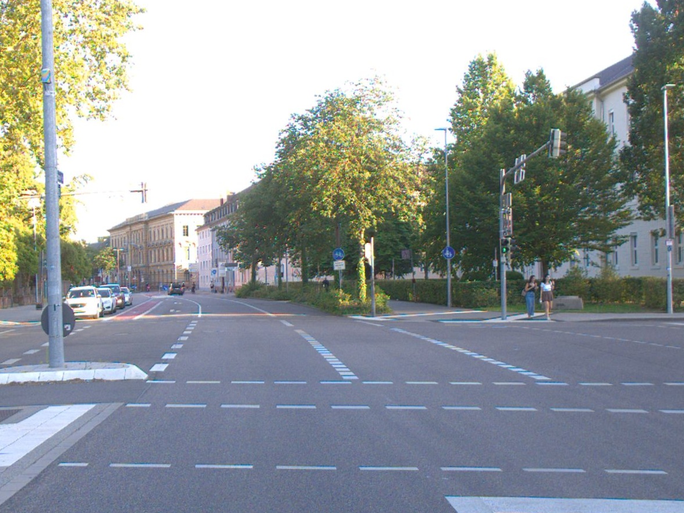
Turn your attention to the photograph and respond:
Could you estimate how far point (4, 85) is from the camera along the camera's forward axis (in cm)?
3713

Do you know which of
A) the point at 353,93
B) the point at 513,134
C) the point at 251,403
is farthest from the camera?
the point at 513,134

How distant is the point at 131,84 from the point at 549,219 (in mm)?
20294

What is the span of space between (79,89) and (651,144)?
85.3ft

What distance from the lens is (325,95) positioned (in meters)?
51.9

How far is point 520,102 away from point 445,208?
293 inches

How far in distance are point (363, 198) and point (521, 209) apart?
7805 millimetres

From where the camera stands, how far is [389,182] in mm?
44197

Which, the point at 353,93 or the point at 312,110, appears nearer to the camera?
the point at 353,93

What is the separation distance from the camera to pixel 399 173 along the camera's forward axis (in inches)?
1662

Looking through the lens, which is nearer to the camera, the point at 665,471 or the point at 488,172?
the point at 665,471

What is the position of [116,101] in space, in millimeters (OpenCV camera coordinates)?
(-10092, -6619, 41465)

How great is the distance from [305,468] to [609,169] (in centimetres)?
4275

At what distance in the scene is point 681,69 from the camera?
1644 inches

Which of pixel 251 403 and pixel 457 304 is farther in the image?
pixel 457 304

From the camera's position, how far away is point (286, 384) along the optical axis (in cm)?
1473

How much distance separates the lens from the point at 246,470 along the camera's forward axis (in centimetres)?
778

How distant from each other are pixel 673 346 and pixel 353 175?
66.2 feet

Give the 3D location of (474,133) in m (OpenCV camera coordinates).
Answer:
(7.68, -6.87, 55.82)

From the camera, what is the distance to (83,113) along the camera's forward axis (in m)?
39.8

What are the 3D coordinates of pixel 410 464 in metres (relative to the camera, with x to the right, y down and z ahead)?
(0.59, 1.71, 8.17)

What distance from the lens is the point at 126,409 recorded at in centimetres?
1142

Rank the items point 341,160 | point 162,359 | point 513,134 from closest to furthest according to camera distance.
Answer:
point 162,359
point 341,160
point 513,134
